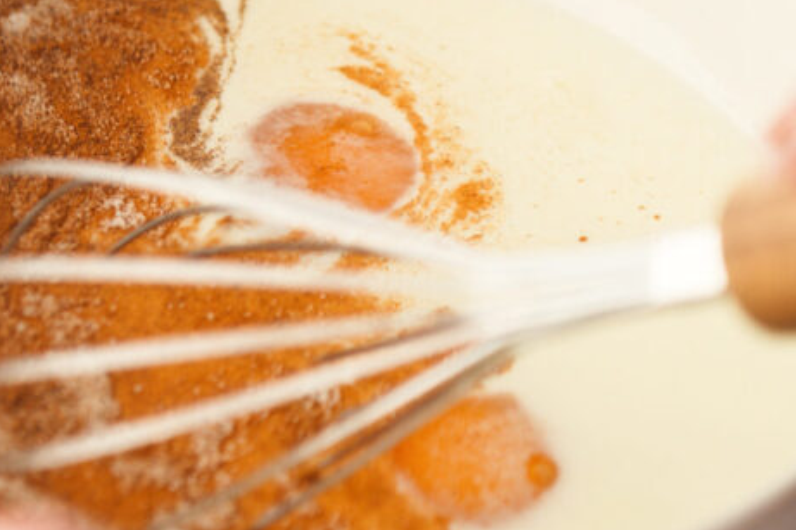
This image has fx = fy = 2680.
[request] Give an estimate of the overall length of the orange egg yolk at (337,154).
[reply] Around 3.5 centimeters long.
